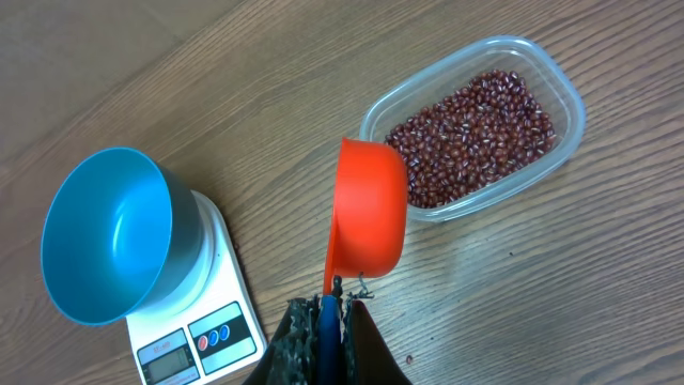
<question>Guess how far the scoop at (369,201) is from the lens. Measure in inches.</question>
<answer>5.0 inches.</answer>
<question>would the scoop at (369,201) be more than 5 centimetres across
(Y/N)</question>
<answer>N.</answer>
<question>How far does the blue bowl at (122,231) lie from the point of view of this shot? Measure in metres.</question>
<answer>0.396 metres.</answer>
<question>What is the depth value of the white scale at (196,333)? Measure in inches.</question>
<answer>14.4 inches.</answer>
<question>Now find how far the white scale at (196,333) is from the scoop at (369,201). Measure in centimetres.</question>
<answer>32.3 centimetres.</answer>
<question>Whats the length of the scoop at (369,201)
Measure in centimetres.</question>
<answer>5.3 centimetres.</answer>
